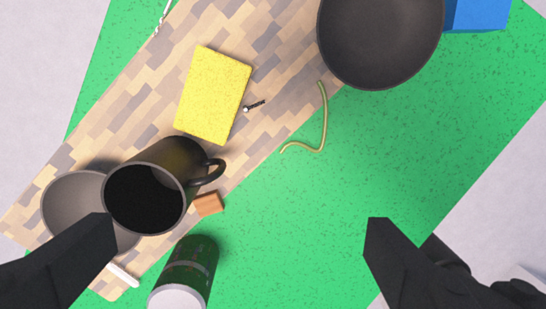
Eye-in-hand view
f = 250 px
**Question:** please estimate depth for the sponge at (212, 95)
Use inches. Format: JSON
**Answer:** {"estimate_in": 12.4}

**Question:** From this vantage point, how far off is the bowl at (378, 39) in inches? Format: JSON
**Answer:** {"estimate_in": 12.8}

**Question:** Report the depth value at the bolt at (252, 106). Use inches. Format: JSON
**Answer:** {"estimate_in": 13.4}

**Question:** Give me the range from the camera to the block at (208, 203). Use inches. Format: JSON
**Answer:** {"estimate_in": 14.7}

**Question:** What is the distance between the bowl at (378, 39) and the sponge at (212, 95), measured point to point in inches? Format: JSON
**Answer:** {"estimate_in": 8.9}

